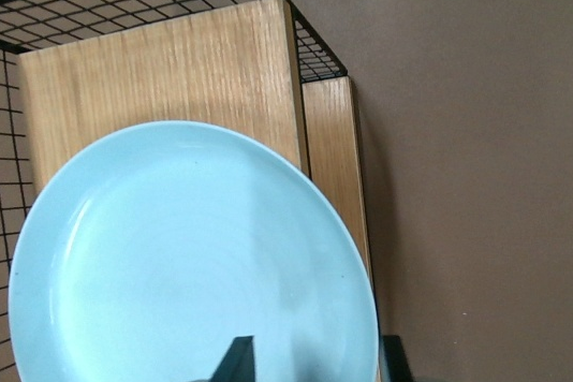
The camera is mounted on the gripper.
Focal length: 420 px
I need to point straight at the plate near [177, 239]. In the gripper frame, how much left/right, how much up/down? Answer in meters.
0.07 m to the left, 0.04 m up
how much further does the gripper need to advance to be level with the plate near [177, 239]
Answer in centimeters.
4 cm
